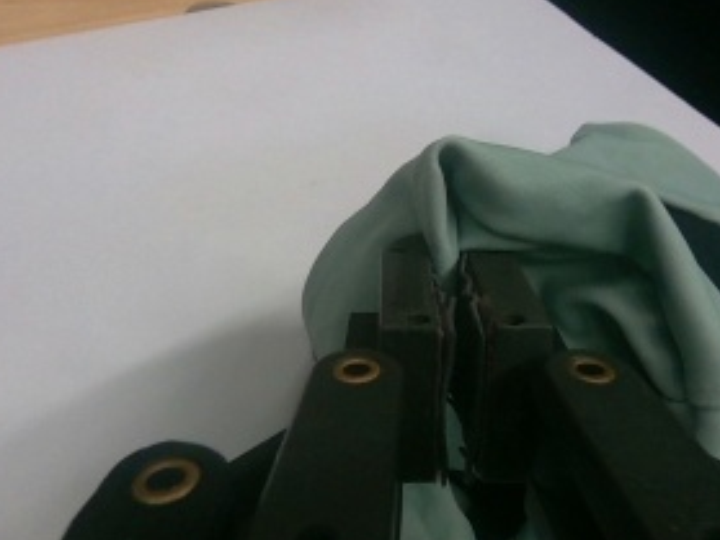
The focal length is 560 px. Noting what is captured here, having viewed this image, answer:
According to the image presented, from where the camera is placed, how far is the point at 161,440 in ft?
0.626

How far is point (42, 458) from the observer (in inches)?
7.08

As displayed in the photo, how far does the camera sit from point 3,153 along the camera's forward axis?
247mm

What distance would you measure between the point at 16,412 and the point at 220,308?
75 mm

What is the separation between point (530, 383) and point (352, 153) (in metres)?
0.231

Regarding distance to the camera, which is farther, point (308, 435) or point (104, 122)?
point (104, 122)

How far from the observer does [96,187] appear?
246mm

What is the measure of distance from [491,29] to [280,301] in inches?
11.40

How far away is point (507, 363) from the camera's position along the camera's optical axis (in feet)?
0.258

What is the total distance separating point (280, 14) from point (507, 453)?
1.128 feet

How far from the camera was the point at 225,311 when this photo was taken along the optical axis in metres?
0.224

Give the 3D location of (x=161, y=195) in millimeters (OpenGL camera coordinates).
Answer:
(-88, 33, -251)

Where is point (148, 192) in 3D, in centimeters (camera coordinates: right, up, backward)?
(-9.3, 3.4, -25.1)

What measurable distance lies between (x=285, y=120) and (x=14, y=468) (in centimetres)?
19.8

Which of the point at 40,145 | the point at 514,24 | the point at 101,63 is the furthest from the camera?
the point at 514,24

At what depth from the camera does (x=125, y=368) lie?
0.202 m

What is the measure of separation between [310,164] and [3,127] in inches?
5.41

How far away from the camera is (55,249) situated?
224 millimetres

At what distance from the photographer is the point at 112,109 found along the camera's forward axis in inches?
10.85

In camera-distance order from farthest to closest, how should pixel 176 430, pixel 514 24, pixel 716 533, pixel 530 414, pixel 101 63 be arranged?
1. pixel 514 24
2. pixel 101 63
3. pixel 176 430
4. pixel 530 414
5. pixel 716 533

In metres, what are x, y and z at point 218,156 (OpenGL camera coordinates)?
(-0.068, 0.055, -0.273)

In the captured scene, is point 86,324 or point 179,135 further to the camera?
point 179,135
